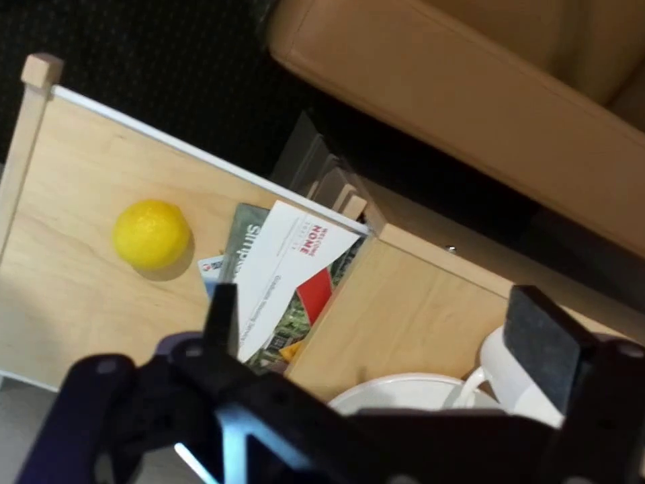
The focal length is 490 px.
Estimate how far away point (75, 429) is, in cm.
8.9
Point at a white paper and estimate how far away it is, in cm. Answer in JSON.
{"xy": [276, 269], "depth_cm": 53.6}
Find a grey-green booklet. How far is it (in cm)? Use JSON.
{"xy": [247, 228], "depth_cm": 51.6}
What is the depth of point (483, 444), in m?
0.09
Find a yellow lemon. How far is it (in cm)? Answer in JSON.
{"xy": [152, 236], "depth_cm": 46.0}
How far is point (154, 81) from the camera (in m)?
1.15
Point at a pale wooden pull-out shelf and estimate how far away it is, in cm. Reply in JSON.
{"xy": [68, 221], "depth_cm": 51.0}
